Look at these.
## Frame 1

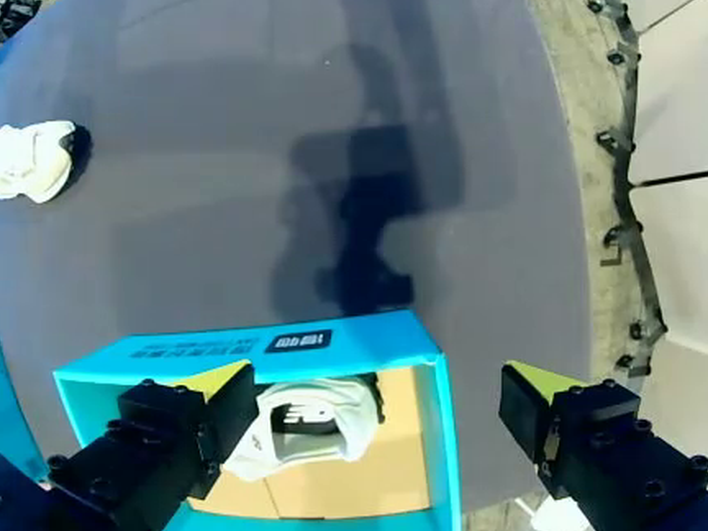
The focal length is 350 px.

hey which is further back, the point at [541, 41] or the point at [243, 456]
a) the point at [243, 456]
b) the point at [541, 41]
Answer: b
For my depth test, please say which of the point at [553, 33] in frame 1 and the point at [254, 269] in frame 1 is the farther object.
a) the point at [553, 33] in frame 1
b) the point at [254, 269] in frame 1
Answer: a
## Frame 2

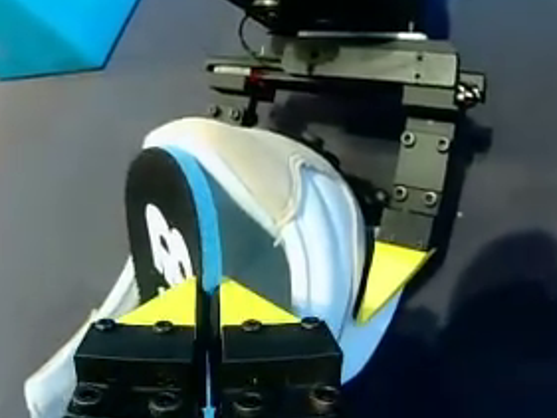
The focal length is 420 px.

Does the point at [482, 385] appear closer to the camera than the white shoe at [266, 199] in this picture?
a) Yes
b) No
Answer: b
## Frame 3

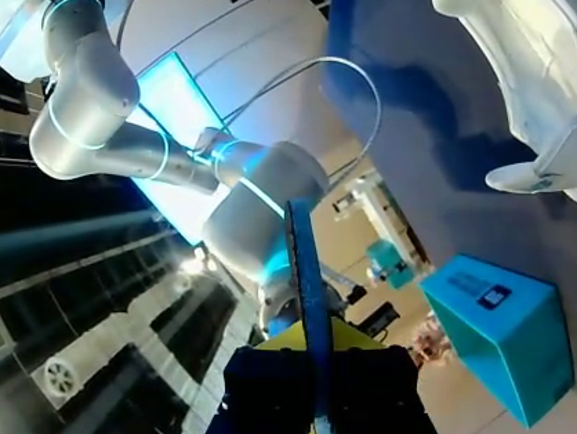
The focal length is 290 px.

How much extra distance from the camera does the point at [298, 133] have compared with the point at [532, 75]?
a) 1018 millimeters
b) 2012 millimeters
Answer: b
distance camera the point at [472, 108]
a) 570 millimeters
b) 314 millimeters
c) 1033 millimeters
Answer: b
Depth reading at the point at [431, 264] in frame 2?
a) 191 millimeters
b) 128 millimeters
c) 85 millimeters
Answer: a
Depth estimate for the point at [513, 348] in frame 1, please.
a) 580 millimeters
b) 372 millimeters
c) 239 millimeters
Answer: b
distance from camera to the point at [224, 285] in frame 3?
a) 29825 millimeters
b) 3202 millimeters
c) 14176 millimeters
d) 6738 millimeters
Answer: d
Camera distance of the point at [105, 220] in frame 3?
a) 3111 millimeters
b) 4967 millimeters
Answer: b
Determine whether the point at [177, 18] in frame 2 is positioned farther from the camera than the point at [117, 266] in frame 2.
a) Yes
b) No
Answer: a
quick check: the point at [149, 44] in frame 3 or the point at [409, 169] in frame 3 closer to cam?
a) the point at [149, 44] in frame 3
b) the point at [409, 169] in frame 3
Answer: b
